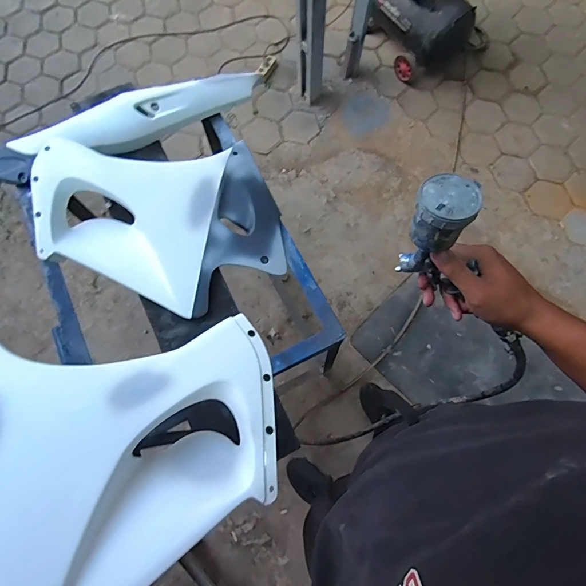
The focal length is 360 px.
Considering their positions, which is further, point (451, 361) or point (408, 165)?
point (408, 165)

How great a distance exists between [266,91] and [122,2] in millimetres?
1020

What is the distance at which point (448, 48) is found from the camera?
1.741 m

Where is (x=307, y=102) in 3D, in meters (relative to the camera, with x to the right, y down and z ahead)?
(0.072, -0.974, 1.857)

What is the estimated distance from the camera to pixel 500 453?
28.6cm

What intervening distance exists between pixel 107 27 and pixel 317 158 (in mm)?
1419

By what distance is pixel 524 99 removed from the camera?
6.095 ft

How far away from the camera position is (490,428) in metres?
0.328

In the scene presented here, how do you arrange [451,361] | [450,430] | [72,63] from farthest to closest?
[72,63] > [451,361] > [450,430]

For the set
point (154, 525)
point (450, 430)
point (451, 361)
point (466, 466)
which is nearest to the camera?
point (466, 466)

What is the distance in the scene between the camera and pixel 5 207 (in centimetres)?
172.2

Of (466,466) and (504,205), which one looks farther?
(504,205)

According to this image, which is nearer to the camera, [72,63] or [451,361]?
[451,361]

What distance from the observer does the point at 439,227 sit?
0.364 metres

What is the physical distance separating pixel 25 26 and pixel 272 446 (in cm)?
263.3

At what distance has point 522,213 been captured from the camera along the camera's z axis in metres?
1.673

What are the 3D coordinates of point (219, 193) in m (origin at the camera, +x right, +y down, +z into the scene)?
(-0.177, -0.239, 0.874)

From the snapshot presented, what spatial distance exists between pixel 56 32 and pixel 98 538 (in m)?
2.529

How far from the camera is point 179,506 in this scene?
55.1 cm

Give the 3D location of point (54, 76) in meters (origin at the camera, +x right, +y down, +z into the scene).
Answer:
(-1.257, -1.143, 1.914)

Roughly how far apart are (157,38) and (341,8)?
1.014m

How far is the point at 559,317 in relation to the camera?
0.415 meters

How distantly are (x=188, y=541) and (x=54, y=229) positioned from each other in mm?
691
